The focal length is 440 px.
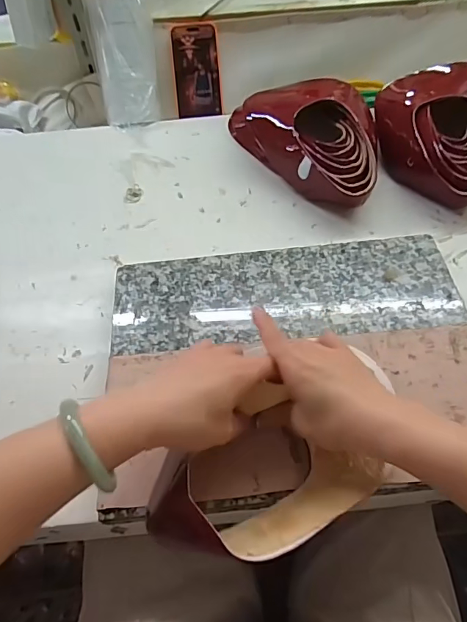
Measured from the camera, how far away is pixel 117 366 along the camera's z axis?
0.442 metres

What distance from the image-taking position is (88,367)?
0.475 metres

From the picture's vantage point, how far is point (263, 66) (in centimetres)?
76.2

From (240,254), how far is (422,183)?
269mm

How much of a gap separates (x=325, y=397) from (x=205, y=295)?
0.212 metres

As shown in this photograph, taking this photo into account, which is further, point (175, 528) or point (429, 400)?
point (429, 400)

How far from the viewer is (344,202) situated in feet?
1.813

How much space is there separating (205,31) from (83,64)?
0.217 m

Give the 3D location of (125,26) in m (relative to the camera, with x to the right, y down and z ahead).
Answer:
(-0.165, -0.434, 0.664)

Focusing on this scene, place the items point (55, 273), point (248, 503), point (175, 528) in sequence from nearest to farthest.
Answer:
point (175, 528)
point (248, 503)
point (55, 273)

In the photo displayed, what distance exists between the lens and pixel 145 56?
69.2 cm

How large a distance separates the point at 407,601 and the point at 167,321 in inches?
14.17

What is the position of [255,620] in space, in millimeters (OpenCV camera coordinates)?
(23, 326, 459)

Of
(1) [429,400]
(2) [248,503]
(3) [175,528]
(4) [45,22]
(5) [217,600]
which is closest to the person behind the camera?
(3) [175,528]

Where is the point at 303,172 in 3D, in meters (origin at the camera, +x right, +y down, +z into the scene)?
(0.091, -0.180, 0.567)

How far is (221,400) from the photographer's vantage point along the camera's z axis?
0.316 meters

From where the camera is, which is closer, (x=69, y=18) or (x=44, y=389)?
(x=44, y=389)

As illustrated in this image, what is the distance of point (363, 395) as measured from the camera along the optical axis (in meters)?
0.327

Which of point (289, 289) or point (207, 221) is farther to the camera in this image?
point (207, 221)

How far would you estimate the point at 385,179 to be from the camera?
1.991 ft

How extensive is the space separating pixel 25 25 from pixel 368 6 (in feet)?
1.801

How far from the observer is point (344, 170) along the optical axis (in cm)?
54.8

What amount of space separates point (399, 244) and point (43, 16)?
2.111ft
